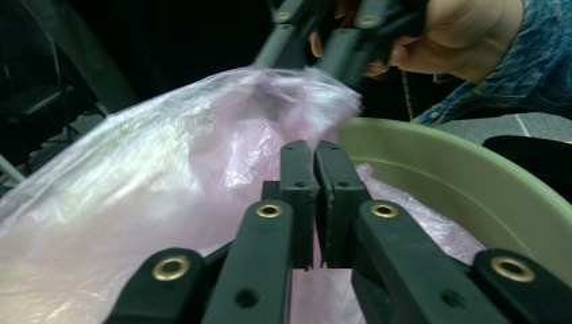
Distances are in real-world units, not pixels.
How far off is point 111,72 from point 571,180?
1.61 meters

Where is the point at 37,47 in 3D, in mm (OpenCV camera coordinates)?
(-1467, -674, 1712)

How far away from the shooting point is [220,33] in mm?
1129

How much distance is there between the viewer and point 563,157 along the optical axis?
0.38 meters

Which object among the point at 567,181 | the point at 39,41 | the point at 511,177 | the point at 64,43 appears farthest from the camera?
the point at 39,41

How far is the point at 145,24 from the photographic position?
121.3cm

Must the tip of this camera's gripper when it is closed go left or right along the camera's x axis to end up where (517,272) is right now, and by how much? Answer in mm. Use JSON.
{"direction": "right", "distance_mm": 35}

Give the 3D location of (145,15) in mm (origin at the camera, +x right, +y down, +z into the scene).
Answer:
(-573, -596, 1180)

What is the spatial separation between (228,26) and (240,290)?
3.919 feet

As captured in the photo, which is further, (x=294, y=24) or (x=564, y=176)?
(x=564, y=176)

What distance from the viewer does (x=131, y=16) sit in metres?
1.21

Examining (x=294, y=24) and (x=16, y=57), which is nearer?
(x=294, y=24)

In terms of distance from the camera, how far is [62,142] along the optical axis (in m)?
2.09

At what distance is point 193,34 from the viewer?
3.836 ft

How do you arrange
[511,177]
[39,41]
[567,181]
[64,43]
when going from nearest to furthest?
[511,177] → [567,181] → [64,43] → [39,41]

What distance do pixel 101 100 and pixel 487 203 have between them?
1654 millimetres

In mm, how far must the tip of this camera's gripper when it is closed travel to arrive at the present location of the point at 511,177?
119

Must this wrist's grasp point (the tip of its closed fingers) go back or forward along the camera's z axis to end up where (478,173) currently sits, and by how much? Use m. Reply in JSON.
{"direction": "forward", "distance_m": 0.059}

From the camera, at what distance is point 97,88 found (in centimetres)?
138.5

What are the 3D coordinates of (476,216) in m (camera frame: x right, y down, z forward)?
(0.117, 0.033, 0.178)

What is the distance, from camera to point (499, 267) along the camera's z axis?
5.6 centimetres

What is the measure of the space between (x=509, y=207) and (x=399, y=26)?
11.4cm

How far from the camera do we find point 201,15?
1.10 metres

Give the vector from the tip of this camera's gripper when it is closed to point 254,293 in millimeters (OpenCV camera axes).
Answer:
(-15, 16, -62)

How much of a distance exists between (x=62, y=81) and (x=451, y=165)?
210.4cm

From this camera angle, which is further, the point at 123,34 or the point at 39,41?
the point at 39,41

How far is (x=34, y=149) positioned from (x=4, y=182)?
29.7 centimetres
